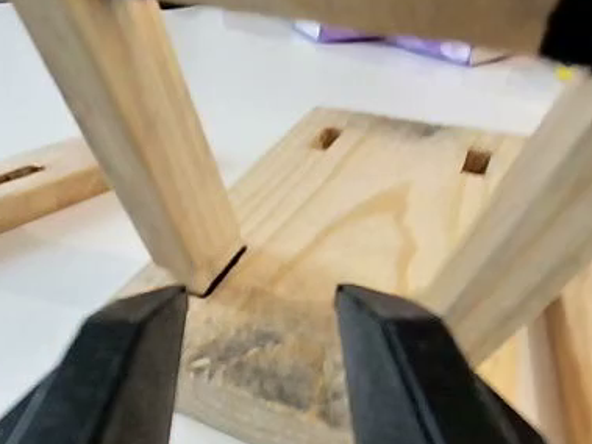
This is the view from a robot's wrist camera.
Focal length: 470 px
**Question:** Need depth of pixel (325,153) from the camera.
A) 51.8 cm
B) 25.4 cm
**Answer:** B

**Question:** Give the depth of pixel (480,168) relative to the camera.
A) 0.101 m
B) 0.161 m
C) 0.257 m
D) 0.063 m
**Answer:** C

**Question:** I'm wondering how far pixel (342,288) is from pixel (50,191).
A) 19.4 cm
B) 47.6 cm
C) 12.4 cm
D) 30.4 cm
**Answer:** A

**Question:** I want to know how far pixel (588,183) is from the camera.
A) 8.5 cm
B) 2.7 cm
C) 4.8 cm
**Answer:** A

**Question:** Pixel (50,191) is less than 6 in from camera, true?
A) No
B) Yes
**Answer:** A

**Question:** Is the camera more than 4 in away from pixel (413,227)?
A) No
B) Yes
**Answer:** B

